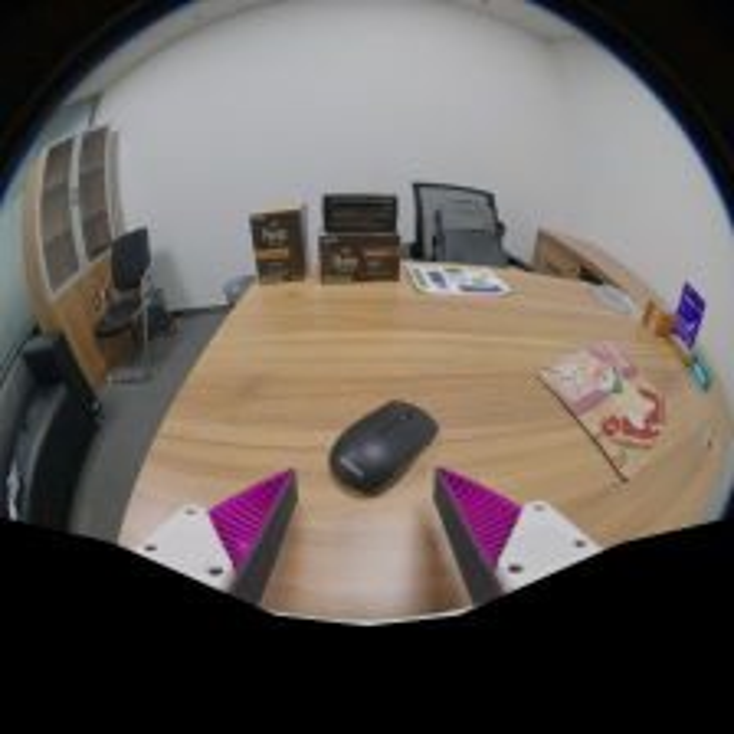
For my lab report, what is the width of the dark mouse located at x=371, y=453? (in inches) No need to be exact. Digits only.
2
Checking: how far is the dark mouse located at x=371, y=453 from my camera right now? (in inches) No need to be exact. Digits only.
9
